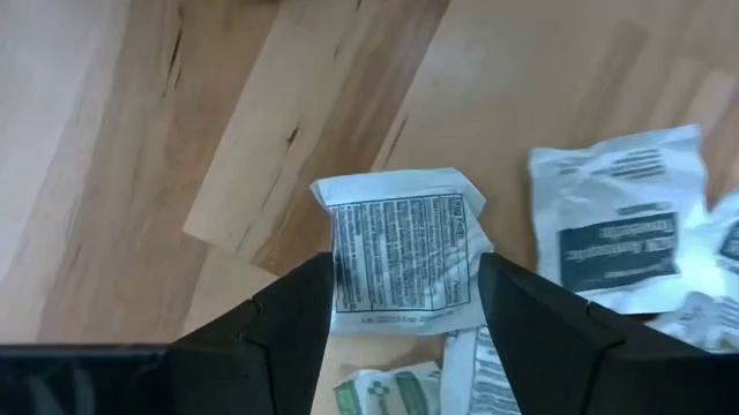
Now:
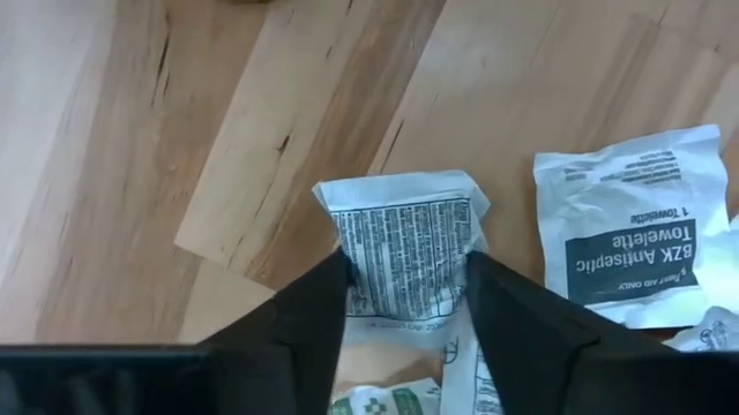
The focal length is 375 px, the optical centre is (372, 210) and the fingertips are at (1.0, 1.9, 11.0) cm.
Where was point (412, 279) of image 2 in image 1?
[407, 269]
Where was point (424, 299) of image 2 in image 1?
[418, 289]
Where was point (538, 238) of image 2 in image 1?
[533, 228]
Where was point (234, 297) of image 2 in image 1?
[241, 284]
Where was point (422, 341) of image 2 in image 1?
[418, 328]
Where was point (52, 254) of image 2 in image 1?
[61, 241]
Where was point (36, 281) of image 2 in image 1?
[47, 271]
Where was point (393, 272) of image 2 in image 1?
[389, 262]
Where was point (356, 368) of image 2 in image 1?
[357, 353]
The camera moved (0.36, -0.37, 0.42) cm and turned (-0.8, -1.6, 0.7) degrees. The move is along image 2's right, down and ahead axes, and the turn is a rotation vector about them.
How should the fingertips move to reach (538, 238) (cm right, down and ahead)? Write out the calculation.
Same point in image 1: (533, 228)
Lens distortion: small
Corrected for the turn = (533, 228) rotated by (0.8, 1.6, -0.7) degrees = (546, 221)
Shift in y = 221 - 238 = -17 px
Pixels from centre = 221 - 210 = 11 px
Depth = (focal length × move down - pixels from centre × move ahead) / shift = (375 × (-0.37) - 11 × 0.42) / (-17) = (-138.75 - 4.62) / (-17) = -143.37 / (-17) = 8.4 cm
Right of the camera = (x - centre x) × depth / focal length = (538 - 372) × 8.4 / 375 = 3.7 cm
Down from the camera = (y - centre y) × depth / focal length = (238 - 210) × 8.4 / 375 = 0.6 cm
Offset = (right, down, depth) - fingertips = (3.7, 0.6, 8.4) - (1.0, 1.9, 11.0) = (2.7, -1.3, -2.6) cm
If I closed now, would that point be between the fingertips? no
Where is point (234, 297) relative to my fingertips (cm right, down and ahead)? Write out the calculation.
Same point in image 1: (241, 284)
Lens distortion: small
Corrected for the turn = (241, 284) rotated by (0.8, 1.6, -0.7) degrees = (254, 279)
Shift in x = 254 - 234 = 20 px
Pixels from centre = 254 - 372 = -118 px
Depth = (focal length × move right - pixels from centre × move ahead) / shift = (375 × 0.36 - (-118) × 0.42) / 20 = (135 - (-49.56)) / 20 = 184.56 / 20 = 9.2 cm
Right of the camera = (x - centre x) × depth / focal length = (234 - 372) × 9.2 / 375 = -3.4 cm
Down from the camera = (y - centre y) × depth / focal length = (297 - 210) × 9.2 / 375 = 2.1 cm
Offset = (right, down, depth) - fingertips = (-3.4, 2.1, 9.2) - (1.0, 1.9, 11.0) = (-4.4, 0.2, -1.8) cm
If I closed now, would that point be between the fingertips? maybe
